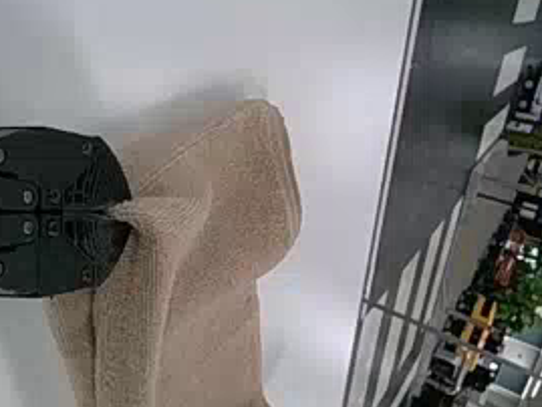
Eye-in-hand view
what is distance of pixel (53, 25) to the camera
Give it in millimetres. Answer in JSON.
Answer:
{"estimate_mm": 204}
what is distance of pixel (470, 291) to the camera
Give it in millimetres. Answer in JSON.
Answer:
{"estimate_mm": 9688}
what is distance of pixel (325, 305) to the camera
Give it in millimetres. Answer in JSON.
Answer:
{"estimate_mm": 563}
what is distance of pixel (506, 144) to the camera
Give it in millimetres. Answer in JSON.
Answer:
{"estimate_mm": 7763}
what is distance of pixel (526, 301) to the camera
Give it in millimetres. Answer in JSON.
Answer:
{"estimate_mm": 9691}
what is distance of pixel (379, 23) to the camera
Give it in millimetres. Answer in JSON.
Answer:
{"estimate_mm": 445}
